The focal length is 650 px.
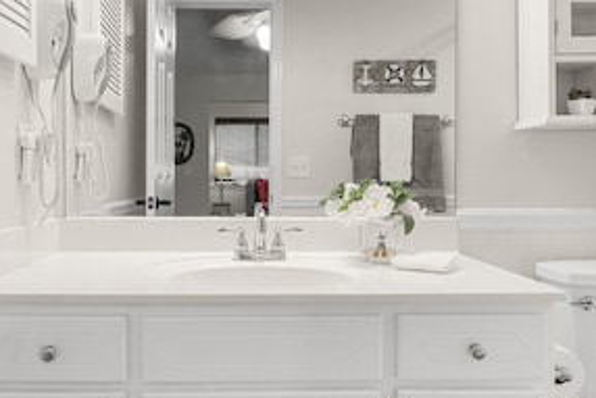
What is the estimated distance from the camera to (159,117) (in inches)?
77.7

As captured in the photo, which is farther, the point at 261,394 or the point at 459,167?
the point at 459,167

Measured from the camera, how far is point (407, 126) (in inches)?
79.5

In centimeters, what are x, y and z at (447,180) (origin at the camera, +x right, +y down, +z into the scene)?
(45, -6, 205)

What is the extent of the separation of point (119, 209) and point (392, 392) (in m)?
1.00

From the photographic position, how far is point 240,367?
136cm

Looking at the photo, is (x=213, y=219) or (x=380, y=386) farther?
(x=213, y=219)

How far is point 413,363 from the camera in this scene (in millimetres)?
1409

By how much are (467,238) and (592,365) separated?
485 mm

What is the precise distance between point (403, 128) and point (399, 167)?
12 cm

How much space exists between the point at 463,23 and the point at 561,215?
67 cm

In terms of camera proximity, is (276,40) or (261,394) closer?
(261,394)

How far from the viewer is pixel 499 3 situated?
204cm

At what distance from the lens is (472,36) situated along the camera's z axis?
2.04 m

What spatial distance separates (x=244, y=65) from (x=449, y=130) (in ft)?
2.17

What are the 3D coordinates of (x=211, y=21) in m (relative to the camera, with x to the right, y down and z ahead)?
(-0.27, -0.55, 1.97)

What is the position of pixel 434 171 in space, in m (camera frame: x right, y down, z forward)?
(0.41, -0.09, 2.04)

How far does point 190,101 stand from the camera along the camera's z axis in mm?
1976

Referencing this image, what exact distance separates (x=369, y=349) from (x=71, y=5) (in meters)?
1.12

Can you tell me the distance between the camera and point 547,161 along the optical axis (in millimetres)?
2092

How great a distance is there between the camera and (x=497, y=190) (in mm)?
2075
